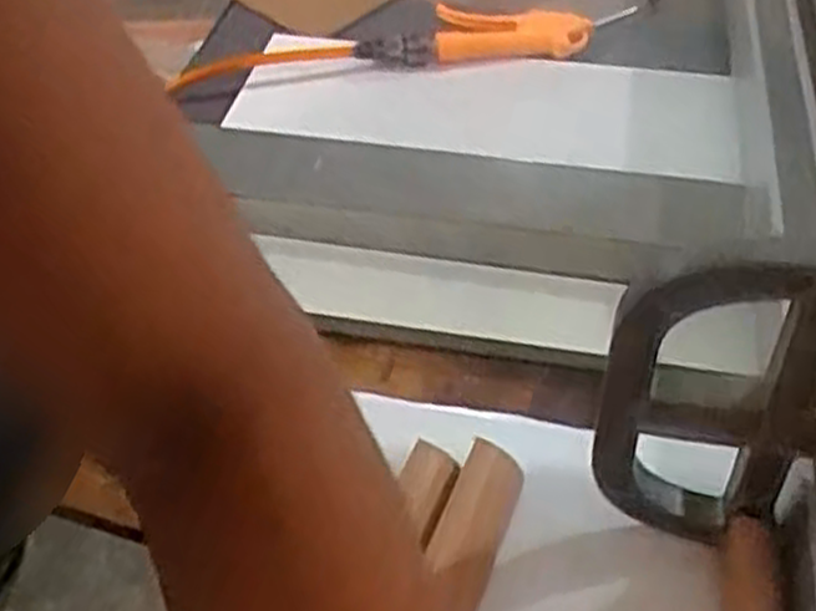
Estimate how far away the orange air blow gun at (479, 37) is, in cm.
80.5
